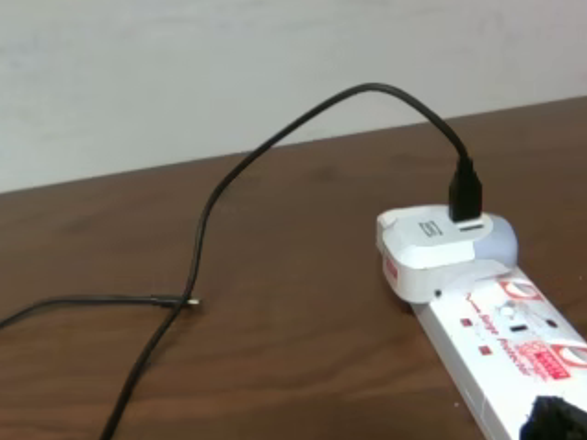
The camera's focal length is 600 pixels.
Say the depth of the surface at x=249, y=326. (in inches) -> approx. 14.8 inches
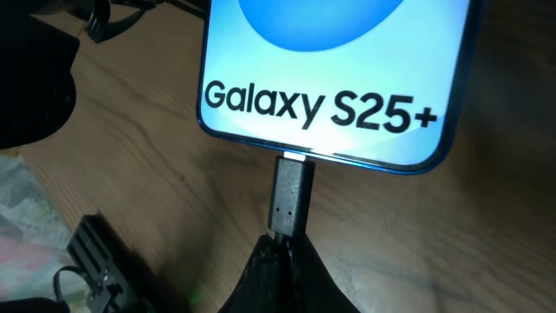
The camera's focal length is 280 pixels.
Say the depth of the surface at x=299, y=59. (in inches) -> approx. 2.9 inches
